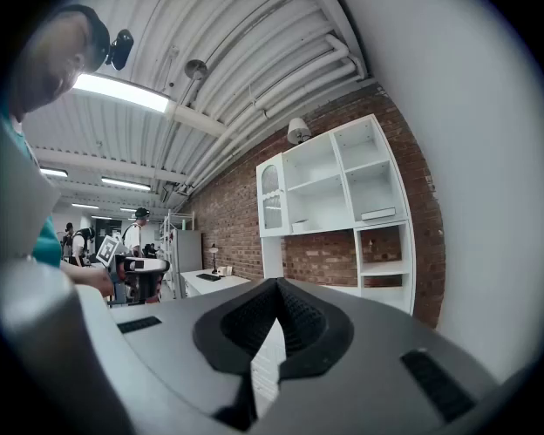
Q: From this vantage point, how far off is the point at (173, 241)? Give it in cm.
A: 231.1 centimetres
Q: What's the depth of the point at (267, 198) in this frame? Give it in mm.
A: 1061 millimetres
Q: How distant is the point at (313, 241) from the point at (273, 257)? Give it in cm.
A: 38.0 centimetres
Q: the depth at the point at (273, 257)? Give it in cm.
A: 113.6 centimetres
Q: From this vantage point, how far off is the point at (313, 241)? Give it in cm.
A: 110.6 centimetres
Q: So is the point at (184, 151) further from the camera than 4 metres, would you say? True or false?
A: false
